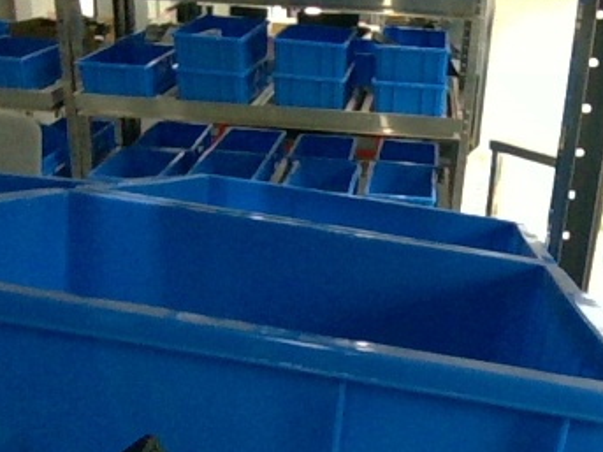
The point at (x=290, y=342) from the point at (x=556, y=233), distance in centimetres? Just the number.

56.2

What's the depth to the point at (x=324, y=361) in centimetres? Just the number.

29.9

So how far away from us is the point at (x=139, y=336) in this picture in centimetres? Just the number.

31.5

camera to the point at (x=290, y=342) distance pls
[centimetres] Just the number.

30.3

